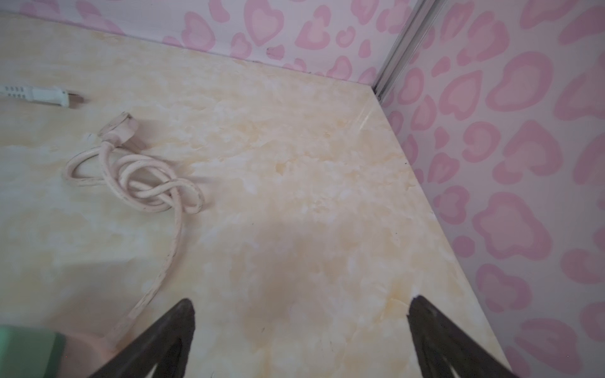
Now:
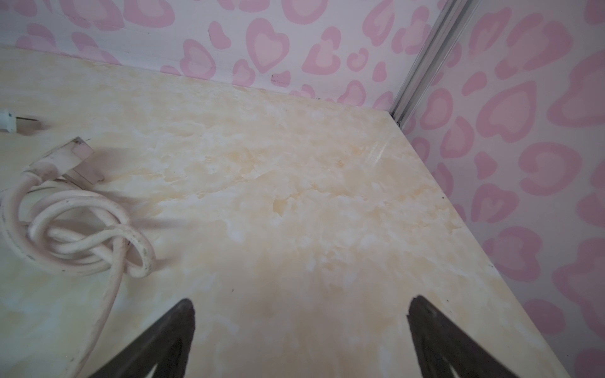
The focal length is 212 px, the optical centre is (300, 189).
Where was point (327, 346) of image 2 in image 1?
[315, 256]
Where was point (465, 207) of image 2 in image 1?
[424, 171]
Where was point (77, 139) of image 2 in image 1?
[129, 115]
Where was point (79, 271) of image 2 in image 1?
[152, 209]
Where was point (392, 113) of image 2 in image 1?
[375, 87]
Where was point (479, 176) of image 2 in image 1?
[436, 146]
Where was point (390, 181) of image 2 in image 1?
[366, 150]
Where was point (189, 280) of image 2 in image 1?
[223, 217]
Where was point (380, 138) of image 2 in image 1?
[361, 112]
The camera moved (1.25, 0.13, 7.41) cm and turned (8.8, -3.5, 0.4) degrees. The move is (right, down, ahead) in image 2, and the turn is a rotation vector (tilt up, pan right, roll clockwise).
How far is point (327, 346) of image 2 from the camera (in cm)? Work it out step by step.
In image 1: (315, 256)
Lens distortion: small, but non-square pixels can throw off triangulation
Depth ≈ 15.4 cm
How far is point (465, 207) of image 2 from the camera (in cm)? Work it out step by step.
In image 1: (424, 171)
Lens distortion: small
Corrected for the turn = (424, 171) rotated by (-8.8, 3.5, -0.4) degrees = (442, 203)
Parallax in x = 442 − 465 = -23 px
Pixels from centre = 442 − 300 = 142 px
Depth = (focal length × move right − pixels from centre × move ahead) / parallax = (212 × 1.25 − 142 × 7.41) / (-23) = (265 − 1052.22) / (-23) = -787.22 / (-23) = 34.2 cm
